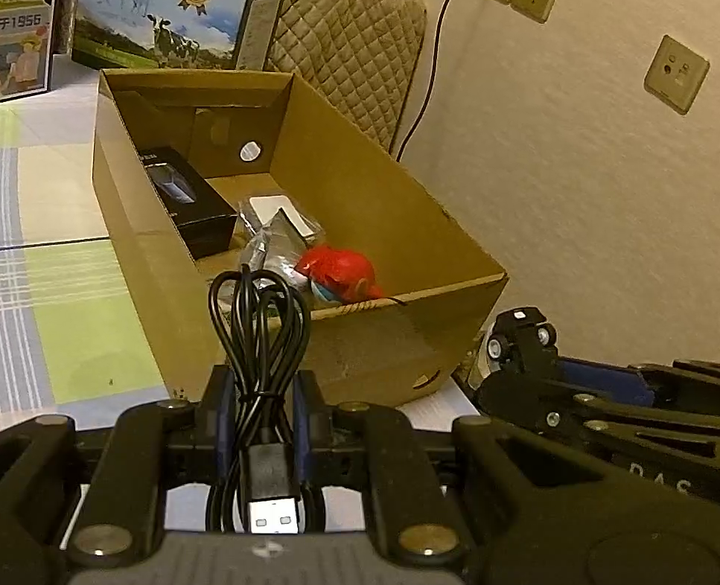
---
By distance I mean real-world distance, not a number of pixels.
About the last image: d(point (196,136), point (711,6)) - 28 inches.
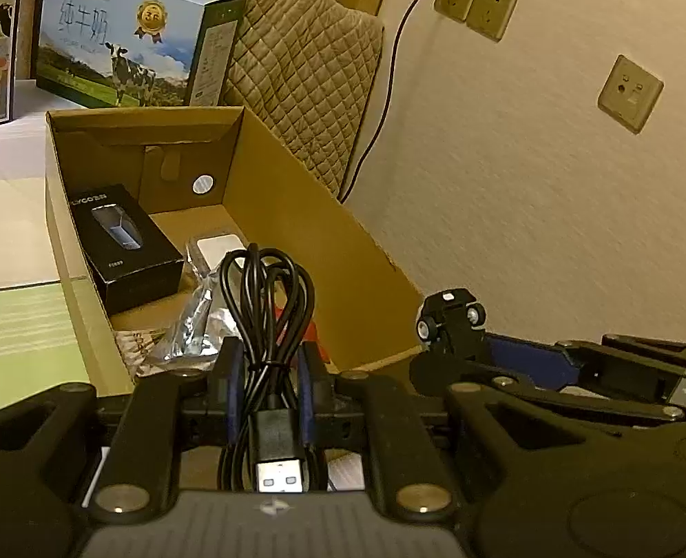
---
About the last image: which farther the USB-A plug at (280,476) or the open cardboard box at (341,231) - The open cardboard box.
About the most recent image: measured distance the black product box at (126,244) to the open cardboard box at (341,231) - 7 inches.
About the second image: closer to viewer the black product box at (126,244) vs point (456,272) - The black product box at (126,244).
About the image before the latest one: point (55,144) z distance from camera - 21 inches.
